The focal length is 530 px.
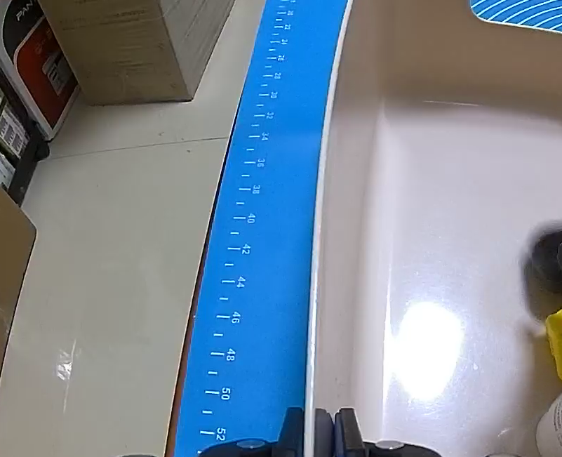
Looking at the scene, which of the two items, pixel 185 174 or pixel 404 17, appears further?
pixel 185 174

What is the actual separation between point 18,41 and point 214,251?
848 mm

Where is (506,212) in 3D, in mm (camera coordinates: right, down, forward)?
(127, -12, 279)

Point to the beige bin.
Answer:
(357, 133)

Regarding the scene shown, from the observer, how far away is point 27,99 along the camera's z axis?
3.086 feet

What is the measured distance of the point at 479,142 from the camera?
0.31 metres

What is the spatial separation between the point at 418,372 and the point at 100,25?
2.929 feet

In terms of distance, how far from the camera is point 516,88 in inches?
12.22

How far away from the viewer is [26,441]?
0.70m

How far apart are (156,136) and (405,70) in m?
0.77

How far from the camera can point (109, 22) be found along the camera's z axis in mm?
887

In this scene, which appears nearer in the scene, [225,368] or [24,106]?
[225,368]

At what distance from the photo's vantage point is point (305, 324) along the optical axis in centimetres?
25.5

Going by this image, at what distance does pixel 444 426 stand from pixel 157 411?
1.917 feet

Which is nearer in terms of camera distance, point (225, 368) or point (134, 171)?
point (225, 368)

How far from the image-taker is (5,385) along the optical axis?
75.7cm

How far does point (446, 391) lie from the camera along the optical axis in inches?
8.94

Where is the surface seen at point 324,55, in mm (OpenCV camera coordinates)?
(29, -125, 362)
